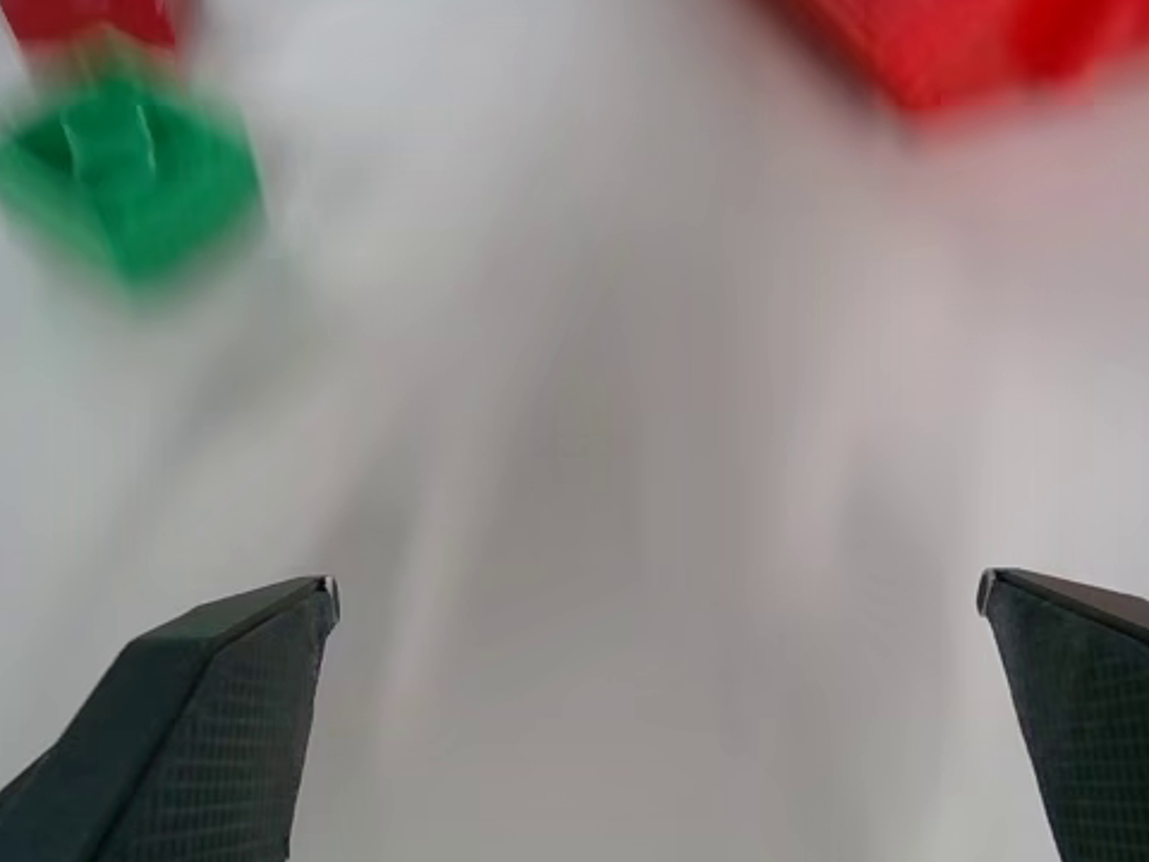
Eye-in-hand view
The physical width of the small green block comes out to 1.5 in.
The distance from the camera to the small green block is 6.2 in.
